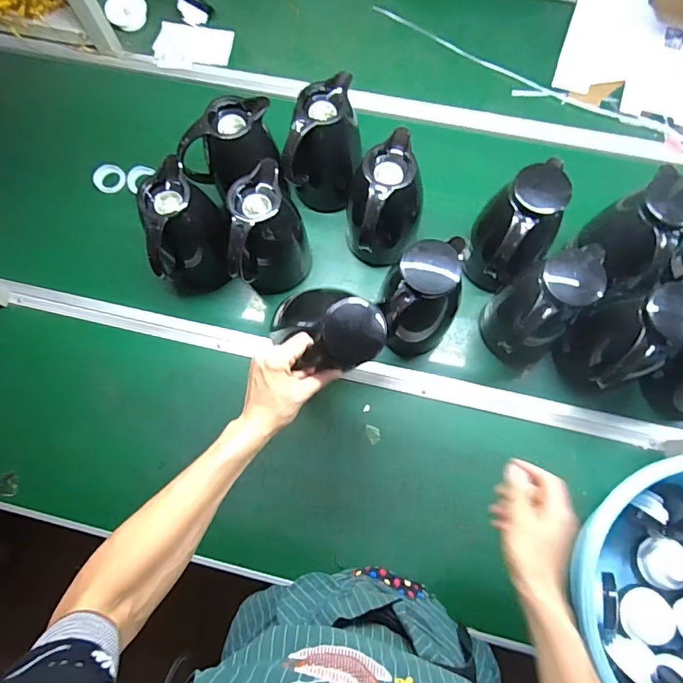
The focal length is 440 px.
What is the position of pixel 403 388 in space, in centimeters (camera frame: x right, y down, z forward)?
(10.4, 8.0, 73.9)

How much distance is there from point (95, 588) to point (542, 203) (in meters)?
0.669

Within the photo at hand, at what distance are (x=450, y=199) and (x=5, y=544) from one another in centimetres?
144.1

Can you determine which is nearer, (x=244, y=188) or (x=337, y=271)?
(x=244, y=188)

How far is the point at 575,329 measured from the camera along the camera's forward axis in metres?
0.718

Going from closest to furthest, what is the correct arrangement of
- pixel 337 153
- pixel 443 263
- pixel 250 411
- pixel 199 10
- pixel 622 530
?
pixel 250 411 < pixel 443 263 < pixel 622 530 < pixel 337 153 < pixel 199 10

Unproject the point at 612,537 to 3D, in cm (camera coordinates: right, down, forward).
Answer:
(41.3, 29.9, 66.7)

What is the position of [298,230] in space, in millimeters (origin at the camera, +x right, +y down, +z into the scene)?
(-70, -179, 724)

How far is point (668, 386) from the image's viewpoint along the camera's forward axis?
70.7cm

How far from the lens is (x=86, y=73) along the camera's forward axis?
823mm

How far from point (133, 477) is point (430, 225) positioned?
0.699m

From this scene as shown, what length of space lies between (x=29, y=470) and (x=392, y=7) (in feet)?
3.894

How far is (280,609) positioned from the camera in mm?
498

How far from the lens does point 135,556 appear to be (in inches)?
15.19

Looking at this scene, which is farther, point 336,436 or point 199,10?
point 199,10

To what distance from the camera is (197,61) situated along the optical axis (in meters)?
0.987

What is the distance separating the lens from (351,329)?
1.749 ft

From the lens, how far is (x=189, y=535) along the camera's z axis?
0.428 meters

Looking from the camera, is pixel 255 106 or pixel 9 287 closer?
pixel 255 106

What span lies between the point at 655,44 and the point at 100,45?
1.169 meters

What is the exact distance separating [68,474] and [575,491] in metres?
0.837

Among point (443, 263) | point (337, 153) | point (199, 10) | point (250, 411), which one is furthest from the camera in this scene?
point (199, 10)

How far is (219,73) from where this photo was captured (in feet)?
3.207
